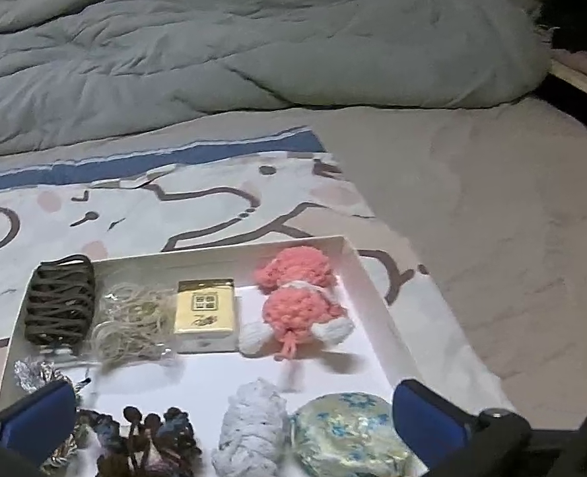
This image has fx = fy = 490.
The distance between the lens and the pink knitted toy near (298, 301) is 411 millimetres.
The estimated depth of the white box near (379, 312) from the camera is 424 millimetres.
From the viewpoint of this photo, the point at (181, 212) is 591 millimetres away.
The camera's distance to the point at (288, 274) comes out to 456 millimetres.
